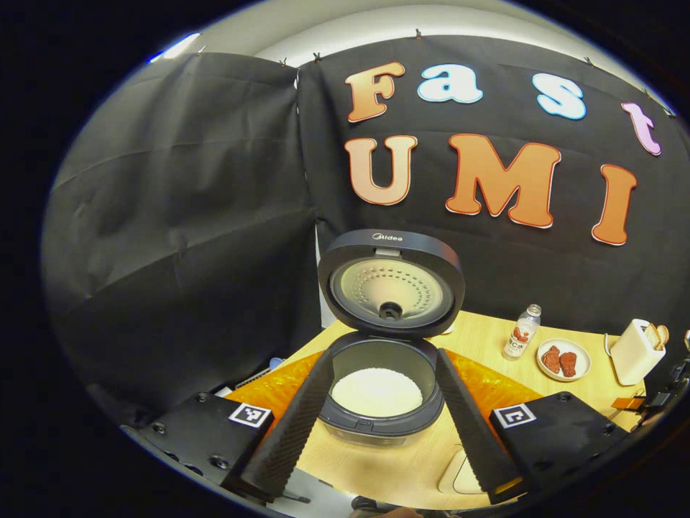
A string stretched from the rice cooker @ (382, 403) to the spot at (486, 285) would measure 58 cm.
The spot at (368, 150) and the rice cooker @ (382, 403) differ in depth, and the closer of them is the rice cooker @ (382, 403).
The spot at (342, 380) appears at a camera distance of 43 cm.
